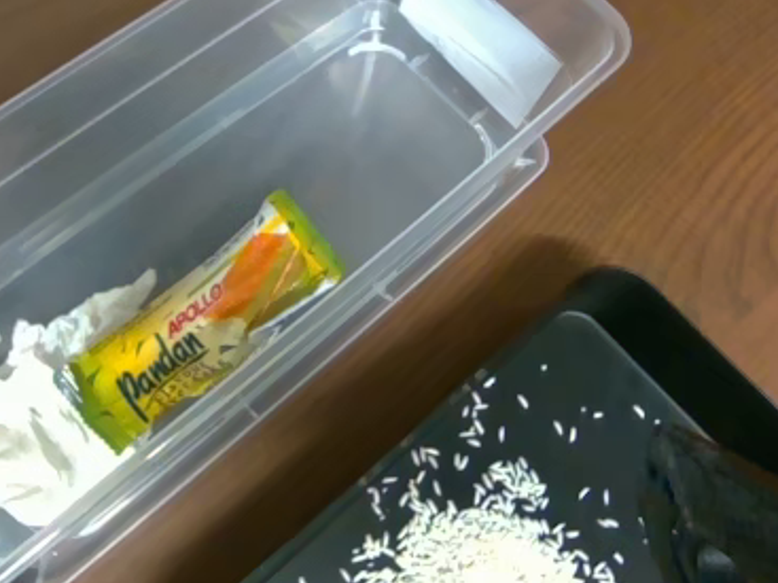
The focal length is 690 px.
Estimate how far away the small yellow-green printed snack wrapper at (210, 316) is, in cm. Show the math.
Physical size ≈ 13.2 cm
Endpoints: (85, 420), (314, 231)
Size in the image = √((314 - 85)² + (420 - 231)²) = 297 px
Distance from the camera = focal length × physical size / size in the image = 690 × 13.2 / 297 = 30.7 cm
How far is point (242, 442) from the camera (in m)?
0.306
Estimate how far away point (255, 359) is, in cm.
24.8
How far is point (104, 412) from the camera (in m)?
0.279
